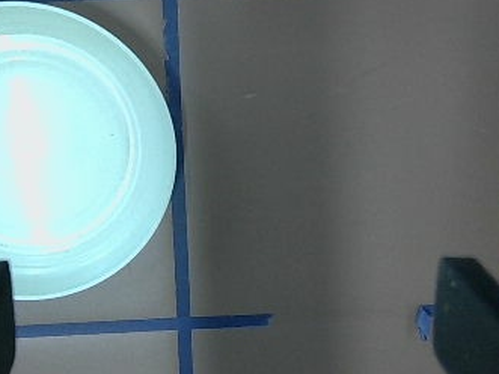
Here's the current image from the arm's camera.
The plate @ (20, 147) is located 33 cm from the end effector's fingertips.
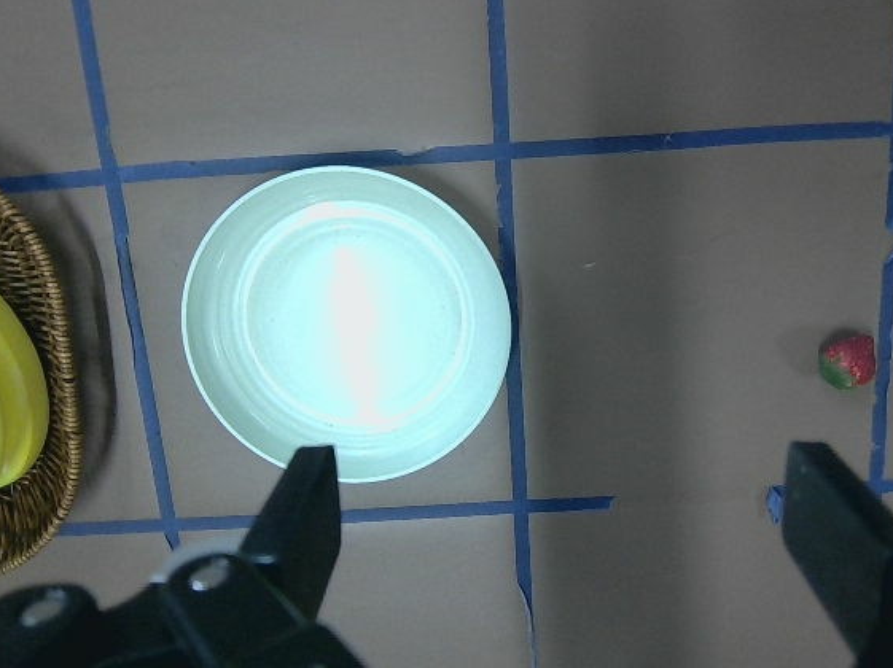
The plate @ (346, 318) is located 33 cm from the end effector's fingertips.
